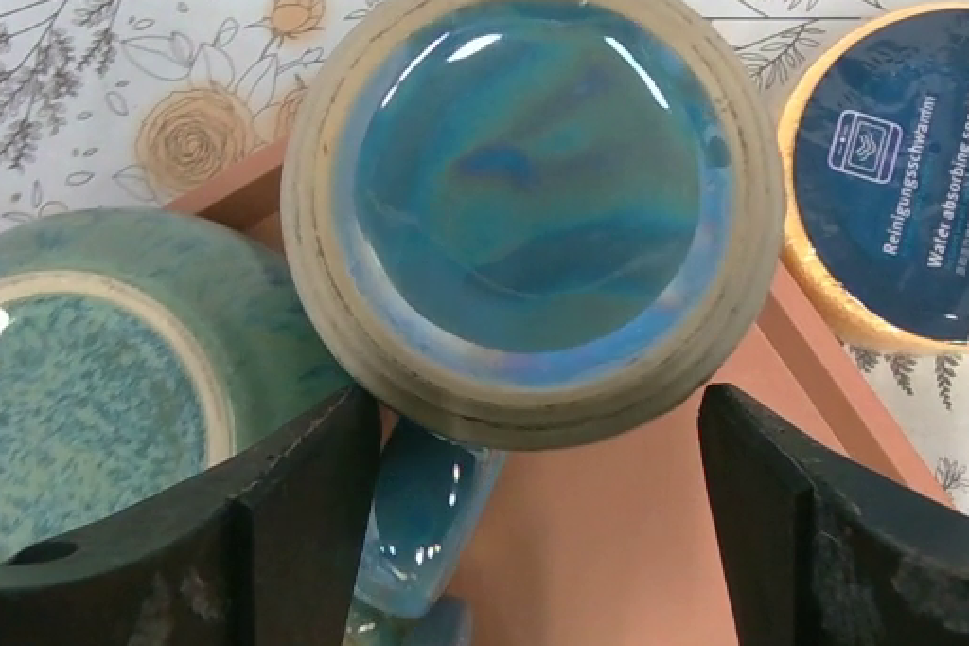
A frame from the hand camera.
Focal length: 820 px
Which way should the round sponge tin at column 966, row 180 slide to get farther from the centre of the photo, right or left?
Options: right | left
right
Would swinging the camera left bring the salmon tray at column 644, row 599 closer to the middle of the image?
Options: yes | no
no
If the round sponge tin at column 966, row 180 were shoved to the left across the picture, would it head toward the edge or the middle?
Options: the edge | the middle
the middle
